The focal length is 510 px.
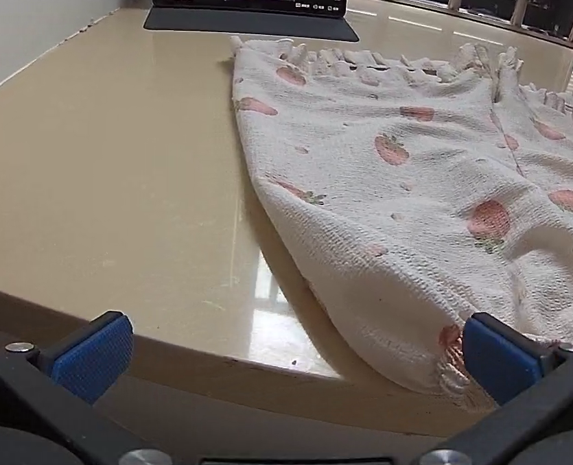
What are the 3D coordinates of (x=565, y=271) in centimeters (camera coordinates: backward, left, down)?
(-29.4, -17.8, 2.8)

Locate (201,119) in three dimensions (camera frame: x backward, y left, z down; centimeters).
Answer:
(-43.1, 7.4, -9.6)

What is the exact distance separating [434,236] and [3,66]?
0.433 metres

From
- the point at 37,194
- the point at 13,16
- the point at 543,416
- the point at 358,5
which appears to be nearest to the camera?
the point at 543,416

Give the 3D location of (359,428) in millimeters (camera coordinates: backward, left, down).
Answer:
(-263, -39, 107)

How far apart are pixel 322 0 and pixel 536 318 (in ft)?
1.921

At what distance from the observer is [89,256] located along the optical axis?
0.292m

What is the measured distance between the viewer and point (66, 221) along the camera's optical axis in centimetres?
31.2

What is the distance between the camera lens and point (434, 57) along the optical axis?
63.7cm

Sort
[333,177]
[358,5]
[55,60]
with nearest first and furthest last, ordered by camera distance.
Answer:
[333,177] < [55,60] < [358,5]

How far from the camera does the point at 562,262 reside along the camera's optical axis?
0.298 m

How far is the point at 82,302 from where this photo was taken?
0.869ft

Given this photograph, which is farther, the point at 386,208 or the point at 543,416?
the point at 386,208

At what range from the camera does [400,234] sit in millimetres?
331

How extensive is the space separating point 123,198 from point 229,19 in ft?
1.349

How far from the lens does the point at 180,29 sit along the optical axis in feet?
1.976

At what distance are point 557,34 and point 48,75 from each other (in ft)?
2.997

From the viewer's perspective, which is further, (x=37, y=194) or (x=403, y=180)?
(x=403, y=180)

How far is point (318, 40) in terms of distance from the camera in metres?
0.624

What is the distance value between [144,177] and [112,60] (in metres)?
0.228

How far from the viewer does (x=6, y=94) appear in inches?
16.93

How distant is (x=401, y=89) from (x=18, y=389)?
517mm
